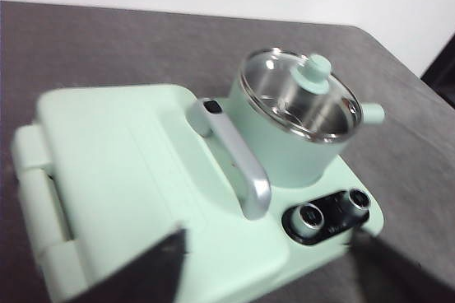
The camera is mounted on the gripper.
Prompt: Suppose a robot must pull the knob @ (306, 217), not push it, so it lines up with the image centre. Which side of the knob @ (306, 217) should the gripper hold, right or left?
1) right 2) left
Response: 2)

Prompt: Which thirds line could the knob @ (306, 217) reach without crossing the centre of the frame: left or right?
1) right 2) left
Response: 1)

